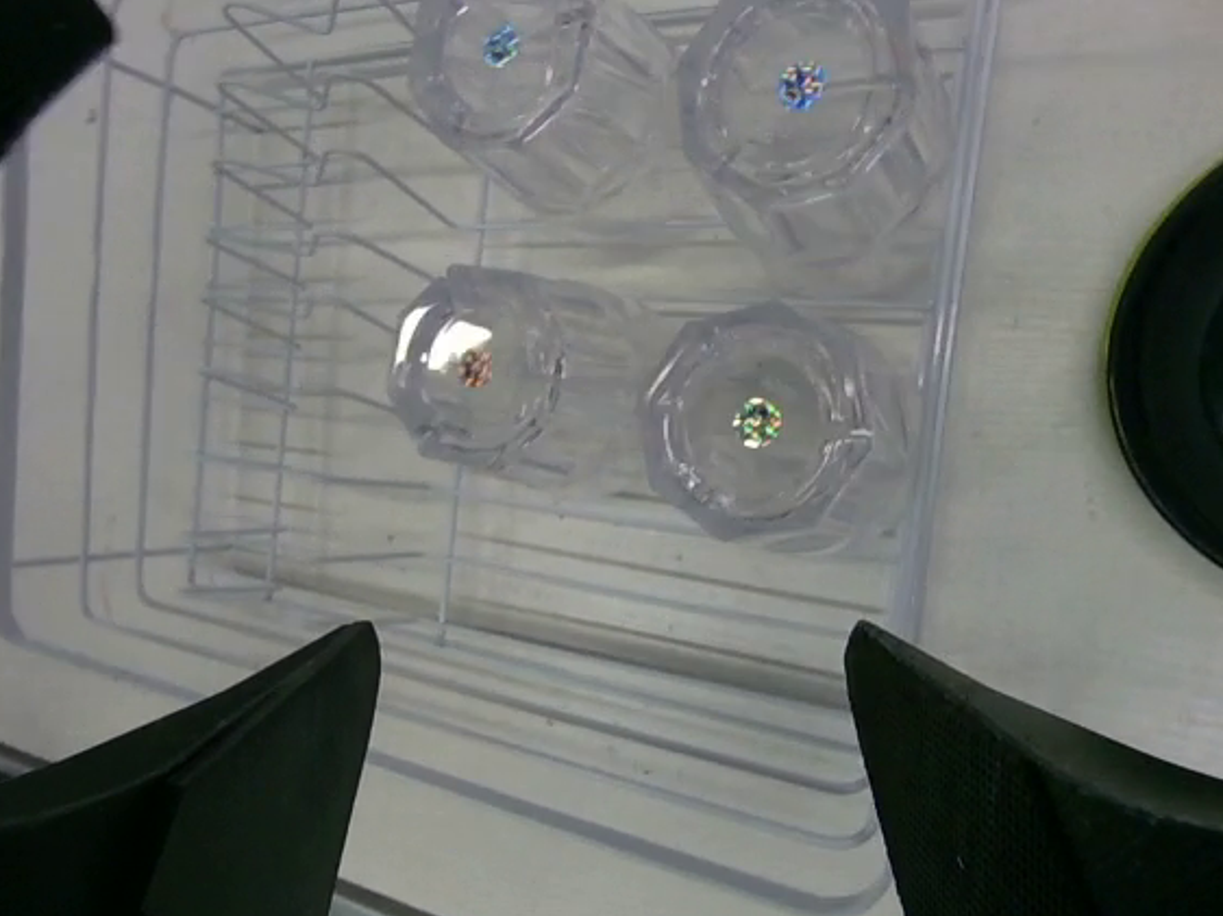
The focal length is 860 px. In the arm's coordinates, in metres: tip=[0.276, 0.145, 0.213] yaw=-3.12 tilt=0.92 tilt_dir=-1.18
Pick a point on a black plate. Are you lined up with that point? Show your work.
Black plate: pixel (1202, 314)
Spot straight below the gripper: (835, 541)
Offset right in the picture ≈ 0.116 m
Offset up in the picture ≈ 0.075 m
Picture right, in the arm's axes = (cos(yaw), sin(yaw)) = (cos(-3.12), sin(-3.12)) = (-1.000, -0.022)
Picture up, in the arm's axes = (-sin(yaw), cos(yaw)) = (0.022, -1.000)
Move = offset right * picture right + offset up * picture up = 0.116 * (-1.000, -0.022) + 0.075 * (0.022, -1.000) = (-0.114, -0.078) m
Target = tip + move = (0.276, 0.145) + (-0.114, -0.078) = (0.162, 0.067) m
Length of the move = sqrt((-0.114)^2 + (-0.078)^2) = 0.138 m
Lined up (within 0.02 m)? 0.138 >= 0.02, so no
